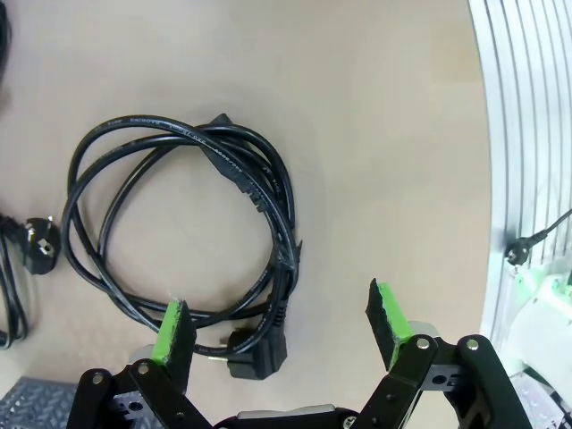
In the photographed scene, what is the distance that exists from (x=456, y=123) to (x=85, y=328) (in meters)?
0.327

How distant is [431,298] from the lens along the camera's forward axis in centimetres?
23.1

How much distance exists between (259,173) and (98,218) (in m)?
0.120

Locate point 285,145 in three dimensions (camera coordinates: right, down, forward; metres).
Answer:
(-0.001, -0.045, 0.192)

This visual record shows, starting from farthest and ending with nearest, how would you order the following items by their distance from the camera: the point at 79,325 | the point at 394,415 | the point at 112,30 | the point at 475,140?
the point at 79,325, the point at 475,140, the point at 112,30, the point at 394,415

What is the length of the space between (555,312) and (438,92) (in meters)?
0.406

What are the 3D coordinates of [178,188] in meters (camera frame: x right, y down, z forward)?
(-0.069, -0.020, 0.197)

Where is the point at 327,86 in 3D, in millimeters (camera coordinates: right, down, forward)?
(24, -80, 183)

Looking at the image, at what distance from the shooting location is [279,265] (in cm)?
19.6

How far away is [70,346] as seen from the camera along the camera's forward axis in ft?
0.765

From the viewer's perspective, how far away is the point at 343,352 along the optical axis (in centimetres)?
24.3

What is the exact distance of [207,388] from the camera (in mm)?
250

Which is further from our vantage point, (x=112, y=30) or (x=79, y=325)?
(x=79, y=325)

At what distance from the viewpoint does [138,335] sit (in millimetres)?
230

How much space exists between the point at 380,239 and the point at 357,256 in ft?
0.063

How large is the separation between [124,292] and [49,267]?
60 millimetres

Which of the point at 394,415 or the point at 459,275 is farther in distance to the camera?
the point at 459,275

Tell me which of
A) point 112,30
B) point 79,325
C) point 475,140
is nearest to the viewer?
point 112,30

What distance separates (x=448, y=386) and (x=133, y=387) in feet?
0.345

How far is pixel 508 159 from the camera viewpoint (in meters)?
0.348

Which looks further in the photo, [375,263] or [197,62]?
[375,263]

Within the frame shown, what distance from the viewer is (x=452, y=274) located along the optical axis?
0.226m

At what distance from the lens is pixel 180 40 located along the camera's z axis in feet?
0.554
